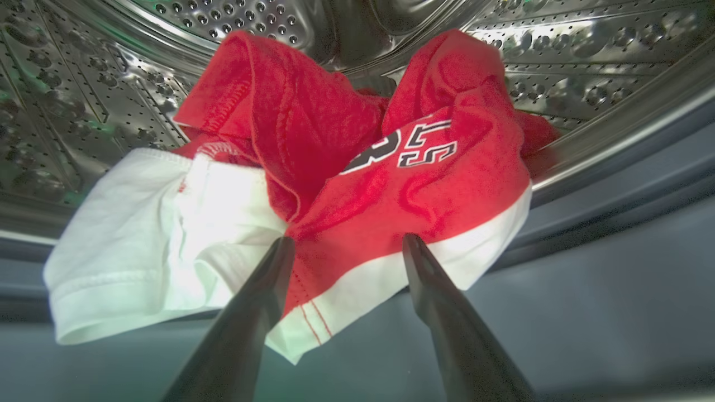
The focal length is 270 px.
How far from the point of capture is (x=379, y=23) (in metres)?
0.310
